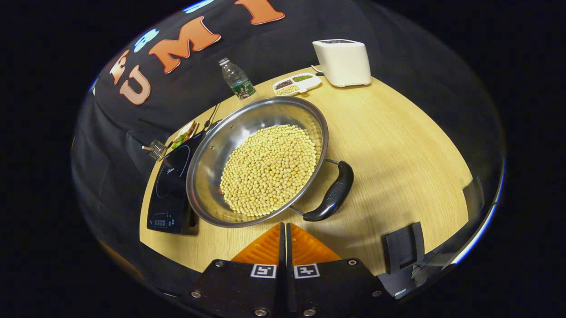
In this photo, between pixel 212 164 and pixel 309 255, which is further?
pixel 212 164

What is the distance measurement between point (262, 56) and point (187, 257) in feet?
2.908

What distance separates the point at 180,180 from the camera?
290 millimetres

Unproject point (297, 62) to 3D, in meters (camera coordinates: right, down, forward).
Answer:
(0.070, -0.555, 0.586)

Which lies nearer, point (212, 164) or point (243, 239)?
point (243, 239)

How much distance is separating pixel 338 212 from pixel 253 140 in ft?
0.711

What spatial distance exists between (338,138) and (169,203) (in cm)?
40.4

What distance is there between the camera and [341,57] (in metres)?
0.252

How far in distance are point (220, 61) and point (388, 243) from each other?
53.4 centimetres

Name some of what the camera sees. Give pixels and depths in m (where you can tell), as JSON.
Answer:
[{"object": "water bottle", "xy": [237, 80]}, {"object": "white appliance", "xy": [343, 62], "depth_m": 0.262}, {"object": "sandwich", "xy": [185, 134], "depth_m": 0.492}, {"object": "wide steel pot", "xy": [218, 140], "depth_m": 0.291}, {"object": "black induction cooktop", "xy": [170, 189], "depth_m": 0.289}, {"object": "black stand", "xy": [403, 245]}]

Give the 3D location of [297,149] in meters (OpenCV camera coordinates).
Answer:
(0.023, -0.018, 0.232)

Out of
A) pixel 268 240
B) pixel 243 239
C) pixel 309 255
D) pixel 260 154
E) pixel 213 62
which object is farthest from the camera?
pixel 213 62

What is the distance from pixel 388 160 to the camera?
17.9 cm

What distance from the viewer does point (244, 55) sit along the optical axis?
0.524 m

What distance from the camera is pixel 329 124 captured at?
272 millimetres

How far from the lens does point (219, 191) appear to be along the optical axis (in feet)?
0.813

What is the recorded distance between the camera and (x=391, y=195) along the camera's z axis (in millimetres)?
149

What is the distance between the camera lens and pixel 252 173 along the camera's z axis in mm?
244
